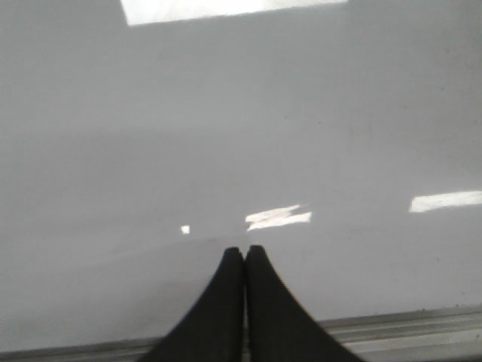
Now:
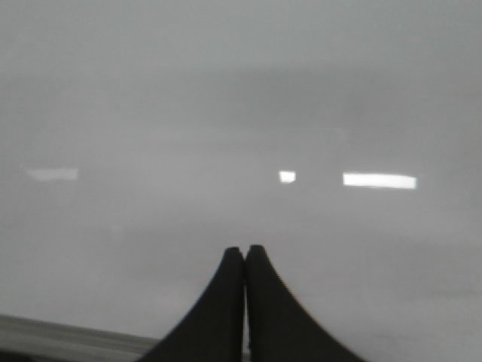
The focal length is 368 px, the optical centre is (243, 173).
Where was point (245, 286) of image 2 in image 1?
on the gripper
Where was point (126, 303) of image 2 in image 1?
out of view
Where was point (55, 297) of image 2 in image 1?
out of view
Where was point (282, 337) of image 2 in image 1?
on the gripper
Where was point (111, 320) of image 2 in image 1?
out of view
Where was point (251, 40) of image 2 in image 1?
out of view
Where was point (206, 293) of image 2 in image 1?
on the gripper
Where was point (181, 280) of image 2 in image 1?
out of view
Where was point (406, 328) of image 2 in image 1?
hidden
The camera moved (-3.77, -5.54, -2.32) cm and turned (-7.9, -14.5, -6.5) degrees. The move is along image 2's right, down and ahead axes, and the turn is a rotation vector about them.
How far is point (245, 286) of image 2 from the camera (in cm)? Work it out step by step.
Match in image 1: it moves with the camera, so can't triangulate
Estimated depth ≈ 9.1 cm
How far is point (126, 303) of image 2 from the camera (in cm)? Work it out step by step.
Match in image 1: out of view, so can't triangulate
Estimated depth ≈ 20.6 cm
